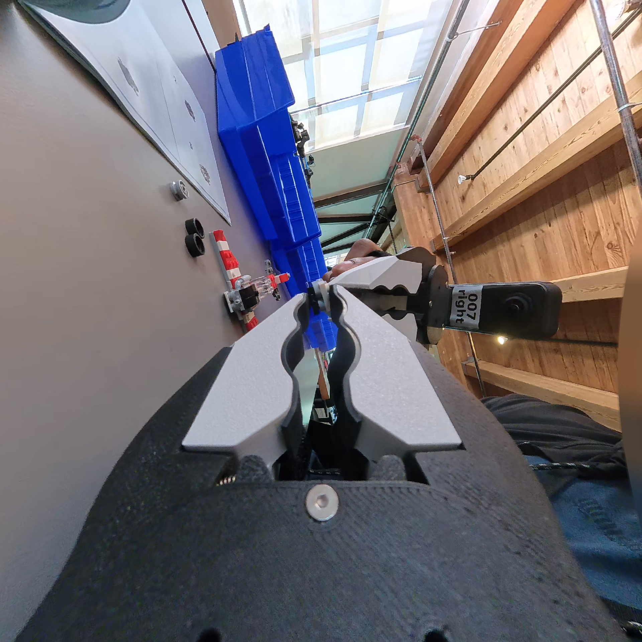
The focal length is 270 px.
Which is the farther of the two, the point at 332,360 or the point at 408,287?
the point at 332,360

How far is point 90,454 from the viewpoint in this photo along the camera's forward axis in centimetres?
7.8

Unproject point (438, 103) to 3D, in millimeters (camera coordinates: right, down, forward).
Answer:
(1653, -3067, 3798)

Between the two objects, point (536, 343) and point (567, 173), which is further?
point (536, 343)

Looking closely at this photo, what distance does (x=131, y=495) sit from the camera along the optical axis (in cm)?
5.5

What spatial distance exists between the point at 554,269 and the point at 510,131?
5.571 ft

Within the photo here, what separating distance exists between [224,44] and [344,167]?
2749 mm

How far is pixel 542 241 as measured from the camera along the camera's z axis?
10.104 ft

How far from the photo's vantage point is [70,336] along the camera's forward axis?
81mm

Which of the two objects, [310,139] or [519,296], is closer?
[519,296]

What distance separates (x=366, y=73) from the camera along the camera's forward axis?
3169mm

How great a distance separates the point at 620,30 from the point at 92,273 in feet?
11.67

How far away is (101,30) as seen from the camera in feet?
0.43

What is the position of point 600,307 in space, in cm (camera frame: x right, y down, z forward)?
(274.5, -13.0, 264.3)

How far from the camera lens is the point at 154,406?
108 mm

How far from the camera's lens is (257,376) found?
83mm

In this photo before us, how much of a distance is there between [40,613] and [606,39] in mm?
2937

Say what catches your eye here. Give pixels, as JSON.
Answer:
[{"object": "blue bins", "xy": [264, 145]}]
